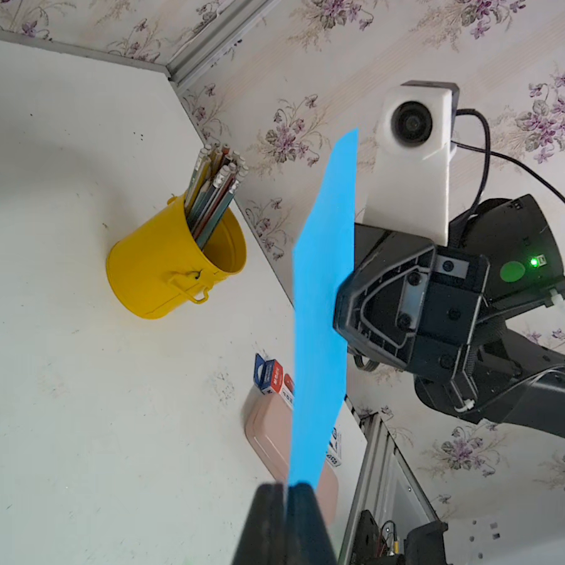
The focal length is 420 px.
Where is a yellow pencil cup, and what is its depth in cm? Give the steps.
Position in the image: (160, 272)
Edges: (123, 303), (232, 214)
Apparent span = sqrt((232 - 123)^2 + (303 - 214)^2) = 141 px
Real span ≈ 14.4 cm
Distance from the camera = focal length * real span / apparent span = 420 * 14.4 / 141 = 42.9 cm
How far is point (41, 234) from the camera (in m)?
0.393
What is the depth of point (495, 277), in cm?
29.1
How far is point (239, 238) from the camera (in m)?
0.464
